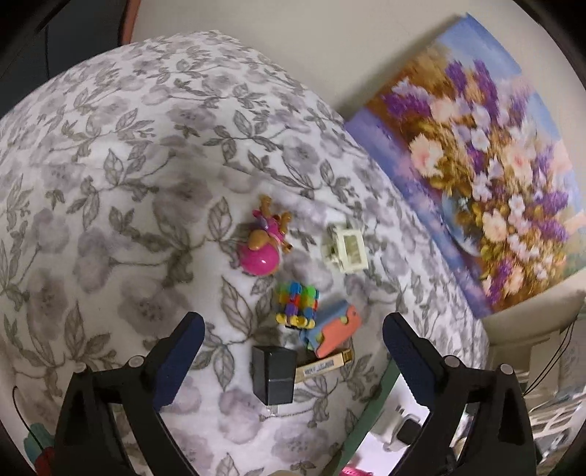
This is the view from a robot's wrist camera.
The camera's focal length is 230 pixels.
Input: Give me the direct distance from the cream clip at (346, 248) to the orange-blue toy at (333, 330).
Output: About 10.3 centimetres
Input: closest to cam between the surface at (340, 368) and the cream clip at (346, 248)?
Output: The surface at (340, 368)
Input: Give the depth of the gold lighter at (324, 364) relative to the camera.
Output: About 20.8 centimetres
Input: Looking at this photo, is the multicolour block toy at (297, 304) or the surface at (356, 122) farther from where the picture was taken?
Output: The surface at (356, 122)
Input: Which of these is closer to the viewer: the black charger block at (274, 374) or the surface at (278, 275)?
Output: The black charger block at (274, 374)
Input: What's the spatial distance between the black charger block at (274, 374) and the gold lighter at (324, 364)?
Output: About 6.5 centimetres
